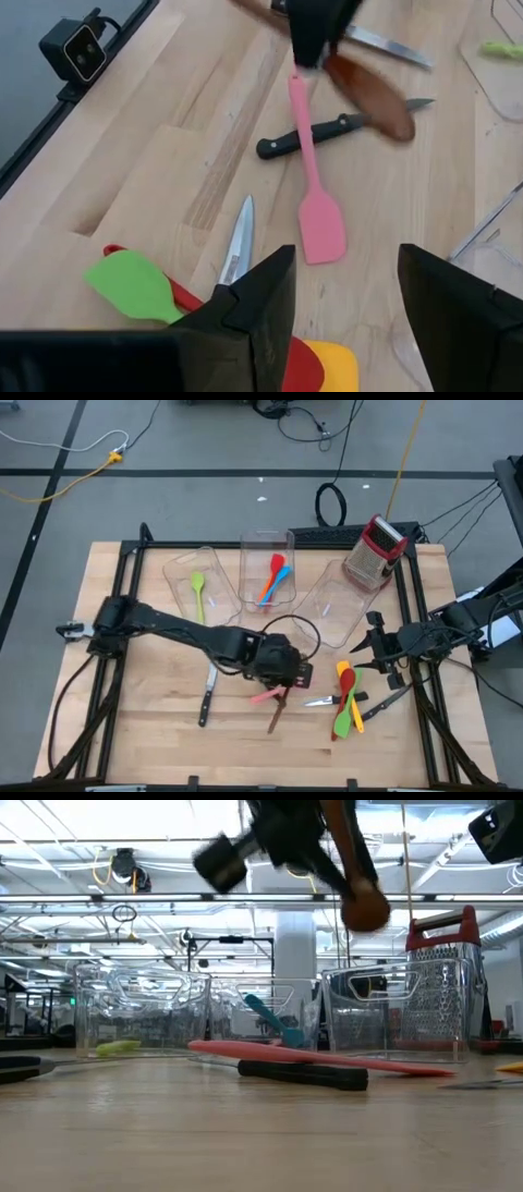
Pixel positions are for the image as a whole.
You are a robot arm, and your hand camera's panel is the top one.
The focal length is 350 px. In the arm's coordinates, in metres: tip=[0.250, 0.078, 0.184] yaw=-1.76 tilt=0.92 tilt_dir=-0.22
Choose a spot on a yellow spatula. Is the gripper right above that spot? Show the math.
Yellow spatula: at (327, 374)
Spot straight below the gripper: (316, 348)
Error right in the picture ~ 0.010 m
Error up in the picture ~ -0.014 m
Picture right, in the arm's axes = (cos(yaw), sin(yaw)) = (cos(-1.76), sin(-1.76)) = (-0.188, -0.982)
Picture up, in the arm's axes = (-sin(yaw), cos(yaw)) = (0.982, -0.188)
Move = error right * picture right + error up * picture up = 0.010 * (-0.188, -0.982) + (-0.014) * (0.982, -0.188) = (-0.016, -0.007) m
Target = tip + move = (0.250, 0.078) + (-0.016, -0.007) = (0.234, 0.071) m
Distance to move = sqrt((-0.016)**2 + (-0.007)**2) = 0.017 m
Lined up (within 0.02 m)? 0.017 < 0.02, so yes
